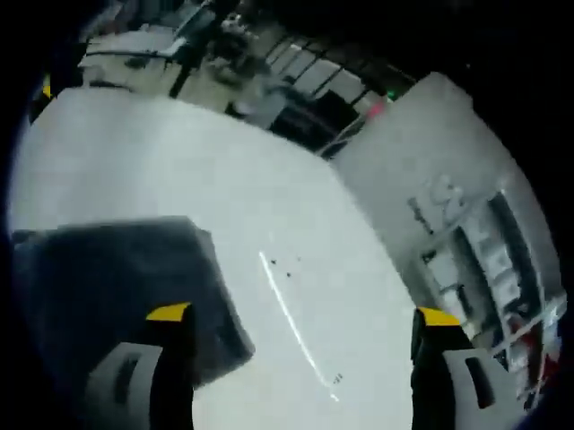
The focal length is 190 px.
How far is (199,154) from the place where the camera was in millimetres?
328

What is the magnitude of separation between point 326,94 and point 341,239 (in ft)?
11.324

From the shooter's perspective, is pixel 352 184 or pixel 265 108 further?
pixel 352 184

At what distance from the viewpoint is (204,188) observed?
0.293m

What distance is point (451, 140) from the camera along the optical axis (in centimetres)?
160.5

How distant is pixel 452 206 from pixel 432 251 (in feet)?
2.007

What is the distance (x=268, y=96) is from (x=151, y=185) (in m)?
2.067

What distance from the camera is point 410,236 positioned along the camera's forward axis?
206.1 cm

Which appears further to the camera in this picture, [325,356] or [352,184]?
[352,184]

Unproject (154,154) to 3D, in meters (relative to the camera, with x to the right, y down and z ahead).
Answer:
(-0.253, -0.121, 0.246)

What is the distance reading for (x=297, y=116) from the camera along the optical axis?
1878 mm

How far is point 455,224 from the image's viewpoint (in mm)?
1267

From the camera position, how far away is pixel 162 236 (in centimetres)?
19.0

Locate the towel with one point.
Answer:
[117, 287]

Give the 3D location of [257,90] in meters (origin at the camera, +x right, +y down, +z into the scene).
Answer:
(-0.501, -1.612, 1.843)

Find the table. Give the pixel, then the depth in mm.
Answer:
[268,206], 386 mm

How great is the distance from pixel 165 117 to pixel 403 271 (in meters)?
2.477

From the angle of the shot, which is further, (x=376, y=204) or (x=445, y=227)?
(x=376, y=204)

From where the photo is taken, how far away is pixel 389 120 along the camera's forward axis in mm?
1998
